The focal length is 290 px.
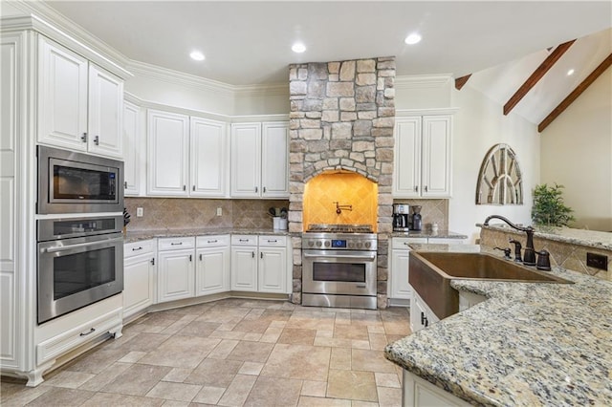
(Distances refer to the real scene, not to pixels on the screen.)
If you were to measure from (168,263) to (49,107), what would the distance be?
203cm

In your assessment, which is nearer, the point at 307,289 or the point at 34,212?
the point at 34,212

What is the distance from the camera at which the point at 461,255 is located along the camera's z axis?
2.18 metres

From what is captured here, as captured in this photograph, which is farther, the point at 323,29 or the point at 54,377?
the point at 323,29

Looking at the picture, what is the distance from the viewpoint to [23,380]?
214cm

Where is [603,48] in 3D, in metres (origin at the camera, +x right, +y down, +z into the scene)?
(5.56, -2.90, 5.47)

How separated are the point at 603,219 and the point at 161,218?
817 centimetres

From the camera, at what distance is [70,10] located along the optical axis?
279cm

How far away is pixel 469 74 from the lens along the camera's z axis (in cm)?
422

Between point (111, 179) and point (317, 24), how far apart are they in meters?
2.49

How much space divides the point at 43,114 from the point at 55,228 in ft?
2.73

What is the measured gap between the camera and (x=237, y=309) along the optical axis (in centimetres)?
368

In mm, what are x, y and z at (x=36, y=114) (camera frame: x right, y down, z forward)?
(-1887, -627, 2057)

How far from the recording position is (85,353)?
2.54 metres

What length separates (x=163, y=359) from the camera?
8.08ft

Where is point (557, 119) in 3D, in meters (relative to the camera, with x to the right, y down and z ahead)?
(5.65, -1.88, 6.58)

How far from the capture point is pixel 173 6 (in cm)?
269

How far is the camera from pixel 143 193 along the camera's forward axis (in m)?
3.69

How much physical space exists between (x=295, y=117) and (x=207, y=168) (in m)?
1.42

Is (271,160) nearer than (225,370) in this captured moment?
No

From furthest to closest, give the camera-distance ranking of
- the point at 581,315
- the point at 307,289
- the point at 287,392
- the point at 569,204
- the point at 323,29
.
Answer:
the point at 569,204
the point at 307,289
the point at 323,29
the point at 287,392
the point at 581,315

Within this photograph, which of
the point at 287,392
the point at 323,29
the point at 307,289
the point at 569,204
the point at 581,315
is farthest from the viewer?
the point at 569,204

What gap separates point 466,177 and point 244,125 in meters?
3.79
